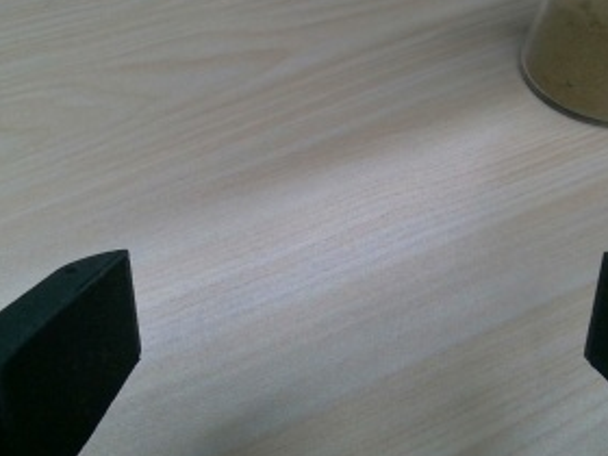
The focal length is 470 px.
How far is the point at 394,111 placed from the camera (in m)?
0.239

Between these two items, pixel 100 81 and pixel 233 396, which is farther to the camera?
pixel 100 81

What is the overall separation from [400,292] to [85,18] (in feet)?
0.827

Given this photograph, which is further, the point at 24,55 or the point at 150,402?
the point at 24,55

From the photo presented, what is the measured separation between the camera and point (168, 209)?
211 millimetres

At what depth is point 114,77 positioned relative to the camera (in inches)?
10.13

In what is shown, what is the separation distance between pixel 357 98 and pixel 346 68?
25 mm

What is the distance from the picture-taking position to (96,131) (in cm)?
23.7

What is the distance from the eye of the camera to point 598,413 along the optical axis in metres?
0.159

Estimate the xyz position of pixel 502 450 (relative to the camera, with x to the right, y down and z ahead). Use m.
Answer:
(0.067, 0.075, 0.155)

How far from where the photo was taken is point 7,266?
0.199 metres

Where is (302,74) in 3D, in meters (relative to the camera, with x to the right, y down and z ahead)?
(0.000, -0.083, 0.254)

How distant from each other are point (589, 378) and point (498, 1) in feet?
0.774

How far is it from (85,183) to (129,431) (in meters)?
0.115

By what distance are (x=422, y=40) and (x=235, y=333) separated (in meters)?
0.199

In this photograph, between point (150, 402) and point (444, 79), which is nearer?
point (150, 402)

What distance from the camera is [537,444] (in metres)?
0.155

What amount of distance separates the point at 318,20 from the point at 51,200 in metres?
0.179

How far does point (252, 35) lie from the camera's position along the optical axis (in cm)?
27.2

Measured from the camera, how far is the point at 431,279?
0.620 feet

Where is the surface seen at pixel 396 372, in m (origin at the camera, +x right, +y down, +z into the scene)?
(0.034, 0.052, 0.170)
